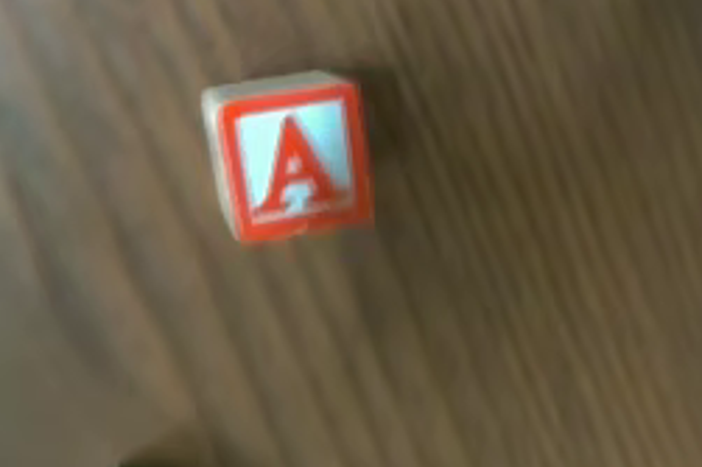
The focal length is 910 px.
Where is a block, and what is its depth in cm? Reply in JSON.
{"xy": [283, 121], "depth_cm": 18.7}
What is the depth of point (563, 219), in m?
0.25
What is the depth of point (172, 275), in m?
0.22
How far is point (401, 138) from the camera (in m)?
0.23
